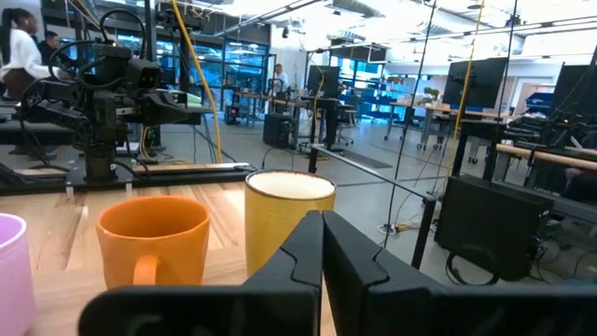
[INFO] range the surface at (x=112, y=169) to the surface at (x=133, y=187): 6.2 cm
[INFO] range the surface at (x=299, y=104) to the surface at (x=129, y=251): 484.6 cm
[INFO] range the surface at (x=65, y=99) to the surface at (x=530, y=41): 636.6 cm
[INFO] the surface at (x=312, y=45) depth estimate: 559.3 cm
